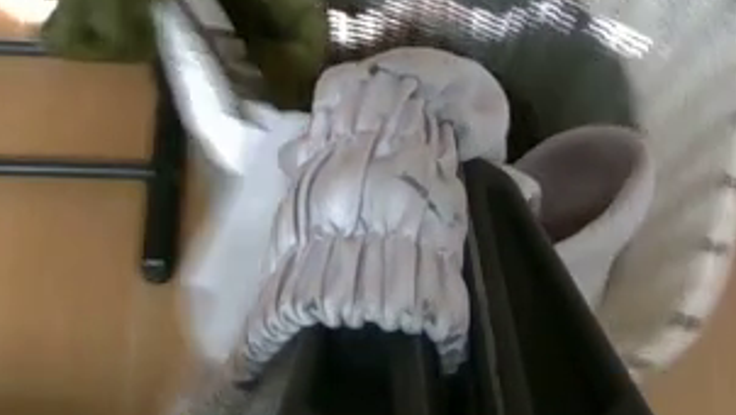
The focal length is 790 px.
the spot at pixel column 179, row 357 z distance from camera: 777 mm
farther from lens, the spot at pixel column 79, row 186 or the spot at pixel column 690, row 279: the spot at pixel column 79, row 186
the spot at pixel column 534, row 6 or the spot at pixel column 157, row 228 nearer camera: the spot at pixel column 534, row 6
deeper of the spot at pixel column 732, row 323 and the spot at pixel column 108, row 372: the spot at pixel column 732, row 323
